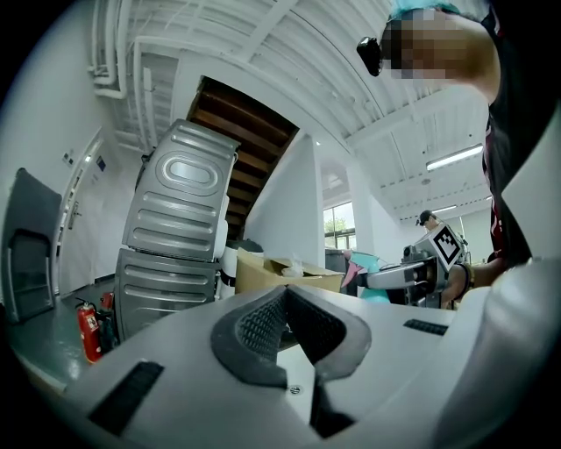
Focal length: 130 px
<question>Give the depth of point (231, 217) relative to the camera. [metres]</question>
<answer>2.326 m from the camera.</answer>
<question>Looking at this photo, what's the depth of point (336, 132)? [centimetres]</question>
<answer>Looks like 148.3 cm.</answer>
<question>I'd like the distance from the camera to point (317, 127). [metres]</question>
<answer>It's 1.347 m away.</answer>
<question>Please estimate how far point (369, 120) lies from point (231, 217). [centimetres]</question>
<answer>~266.4 cm</answer>
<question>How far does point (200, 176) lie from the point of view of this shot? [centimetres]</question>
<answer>67.4 cm or so.</answer>
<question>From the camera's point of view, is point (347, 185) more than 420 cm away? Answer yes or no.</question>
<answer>No</answer>
